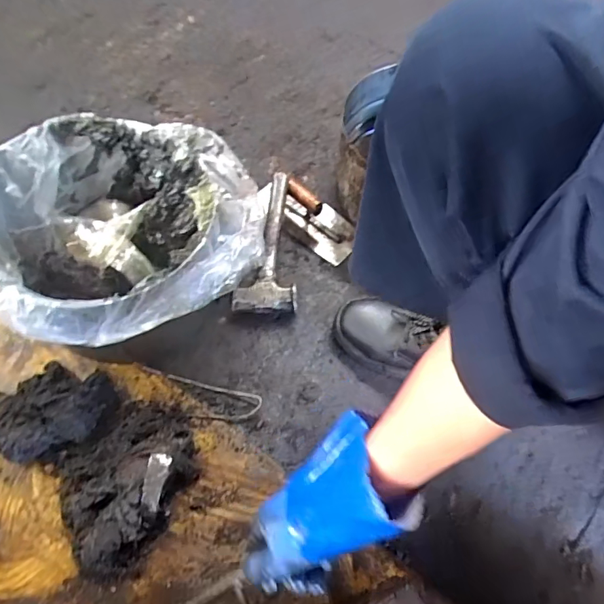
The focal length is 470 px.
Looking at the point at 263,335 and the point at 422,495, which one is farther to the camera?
the point at 263,335

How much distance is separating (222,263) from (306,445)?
0.263 m

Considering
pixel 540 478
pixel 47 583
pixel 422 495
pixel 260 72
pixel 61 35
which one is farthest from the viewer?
pixel 260 72

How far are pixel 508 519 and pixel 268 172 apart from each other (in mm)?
654

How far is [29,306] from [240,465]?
312 mm

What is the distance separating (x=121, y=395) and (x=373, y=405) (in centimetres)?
34.5

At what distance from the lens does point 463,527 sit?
0.595 metres

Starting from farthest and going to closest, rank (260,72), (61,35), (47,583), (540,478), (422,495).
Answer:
(260,72) > (61,35) > (540,478) > (47,583) > (422,495)

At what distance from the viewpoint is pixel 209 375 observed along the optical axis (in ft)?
2.172

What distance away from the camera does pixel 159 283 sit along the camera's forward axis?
0.524 metres

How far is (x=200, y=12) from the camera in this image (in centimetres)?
108.4

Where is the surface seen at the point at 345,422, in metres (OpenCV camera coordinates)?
(0.040, 0.111, 0.434)

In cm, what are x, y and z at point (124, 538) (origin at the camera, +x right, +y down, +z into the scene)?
(-19.9, 26.6, 53.3)

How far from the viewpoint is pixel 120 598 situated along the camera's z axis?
1.781ft

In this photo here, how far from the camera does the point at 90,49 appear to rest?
93.5 centimetres

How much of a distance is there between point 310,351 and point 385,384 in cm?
11.7

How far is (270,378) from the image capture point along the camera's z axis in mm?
669

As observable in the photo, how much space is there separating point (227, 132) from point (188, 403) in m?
0.542

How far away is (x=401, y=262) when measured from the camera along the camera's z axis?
44.9 centimetres

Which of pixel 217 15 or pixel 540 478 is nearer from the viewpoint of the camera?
pixel 540 478

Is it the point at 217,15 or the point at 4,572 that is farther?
the point at 217,15

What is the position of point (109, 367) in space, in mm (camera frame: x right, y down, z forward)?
(-270, 93, 668)

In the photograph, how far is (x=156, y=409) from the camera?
628mm
